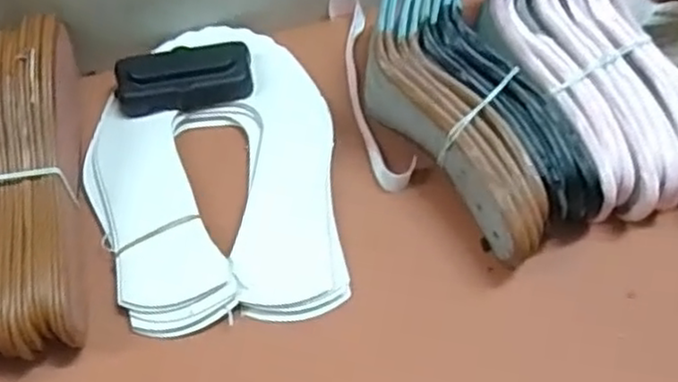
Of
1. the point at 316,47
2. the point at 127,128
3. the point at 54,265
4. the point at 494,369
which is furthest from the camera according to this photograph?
the point at 316,47

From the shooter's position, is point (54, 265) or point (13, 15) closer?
point (54, 265)

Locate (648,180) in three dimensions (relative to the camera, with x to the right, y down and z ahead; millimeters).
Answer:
(199, -5, 500)

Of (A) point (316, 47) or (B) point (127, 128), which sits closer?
(B) point (127, 128)

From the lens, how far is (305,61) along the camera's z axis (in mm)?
603

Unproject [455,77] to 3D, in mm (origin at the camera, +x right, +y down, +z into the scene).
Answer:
(77, -77, 507)

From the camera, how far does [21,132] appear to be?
0.462 metres

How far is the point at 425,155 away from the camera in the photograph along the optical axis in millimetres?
539

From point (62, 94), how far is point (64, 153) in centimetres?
4.5

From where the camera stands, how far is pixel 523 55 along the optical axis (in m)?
0.527

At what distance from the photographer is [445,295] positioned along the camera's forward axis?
496mm

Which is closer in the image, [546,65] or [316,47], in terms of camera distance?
[546,65]

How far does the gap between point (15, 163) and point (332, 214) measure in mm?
225

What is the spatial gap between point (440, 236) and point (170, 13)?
27.8cm

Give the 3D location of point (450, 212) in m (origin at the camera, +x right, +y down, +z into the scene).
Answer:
(0.079, 0.016, 0.533)

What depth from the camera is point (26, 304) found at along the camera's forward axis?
1.360ft

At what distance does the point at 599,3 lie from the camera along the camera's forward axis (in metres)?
0.545

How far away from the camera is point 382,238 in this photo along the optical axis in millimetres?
514

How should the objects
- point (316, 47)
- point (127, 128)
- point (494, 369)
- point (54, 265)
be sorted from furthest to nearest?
point (316, 47) → point (127, 128) → point (494, 369) → point (54, 265)

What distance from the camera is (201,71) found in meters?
0.538

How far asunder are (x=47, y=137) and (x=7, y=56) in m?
0.070

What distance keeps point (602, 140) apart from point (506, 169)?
0.075m

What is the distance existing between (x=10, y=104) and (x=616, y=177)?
410 mm
